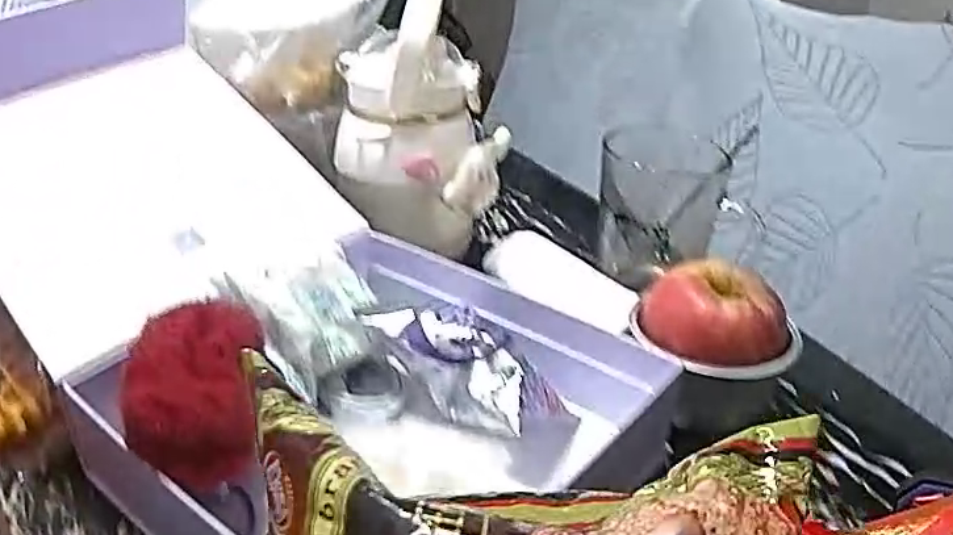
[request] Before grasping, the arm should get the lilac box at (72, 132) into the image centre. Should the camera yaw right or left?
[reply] Left
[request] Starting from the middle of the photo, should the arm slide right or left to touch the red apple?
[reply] Right
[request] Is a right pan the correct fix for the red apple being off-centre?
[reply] Yes
